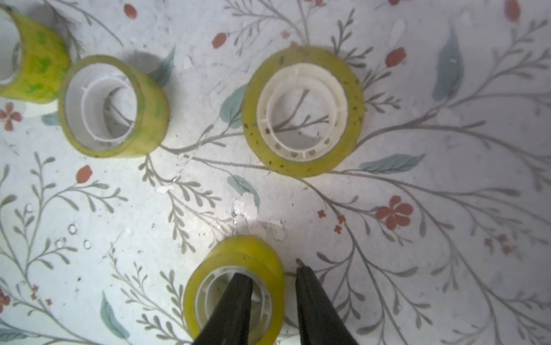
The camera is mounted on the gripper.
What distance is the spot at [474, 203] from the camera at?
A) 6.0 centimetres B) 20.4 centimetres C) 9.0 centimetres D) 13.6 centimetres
C

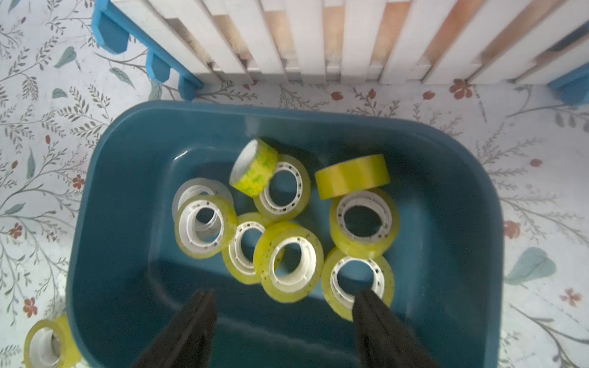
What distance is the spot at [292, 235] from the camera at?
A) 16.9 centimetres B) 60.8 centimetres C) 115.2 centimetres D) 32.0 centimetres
A

